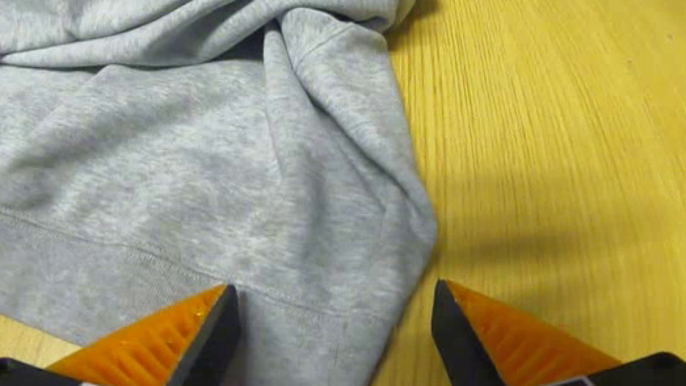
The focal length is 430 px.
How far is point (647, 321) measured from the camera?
0.155 meters

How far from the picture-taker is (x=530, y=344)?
0.106 m

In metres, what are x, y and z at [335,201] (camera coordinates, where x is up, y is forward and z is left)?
(-0.004, 0.172, 0.003)

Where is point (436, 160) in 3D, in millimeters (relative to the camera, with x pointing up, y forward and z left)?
(17, 203, -46)

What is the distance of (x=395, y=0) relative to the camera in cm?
21.7

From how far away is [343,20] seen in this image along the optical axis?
215 mm

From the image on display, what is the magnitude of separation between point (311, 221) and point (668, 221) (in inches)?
7.66

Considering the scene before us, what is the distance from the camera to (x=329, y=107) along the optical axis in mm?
191

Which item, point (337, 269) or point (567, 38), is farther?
point (567, 38)

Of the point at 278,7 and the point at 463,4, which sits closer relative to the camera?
the point at 278,7

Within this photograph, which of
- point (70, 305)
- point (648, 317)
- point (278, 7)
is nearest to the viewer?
point (70, 305)

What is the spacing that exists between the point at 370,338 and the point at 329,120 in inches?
4.39

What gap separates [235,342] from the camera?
0.136 metres

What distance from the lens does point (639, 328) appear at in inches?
6.04

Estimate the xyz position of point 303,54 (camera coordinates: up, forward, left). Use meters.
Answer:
(0.077, 0.198, 0.019)

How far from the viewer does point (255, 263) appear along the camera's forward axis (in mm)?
152

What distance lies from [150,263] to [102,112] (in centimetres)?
9.4

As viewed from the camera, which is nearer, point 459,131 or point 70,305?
point 70,305

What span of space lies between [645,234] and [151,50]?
0.293 metres

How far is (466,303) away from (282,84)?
0.449 ft

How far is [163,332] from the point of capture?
0.375ft

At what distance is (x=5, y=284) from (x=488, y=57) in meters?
0.305

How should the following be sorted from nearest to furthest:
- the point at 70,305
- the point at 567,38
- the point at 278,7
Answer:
the point at 70,305
the point at 278,7
the point at 567,38
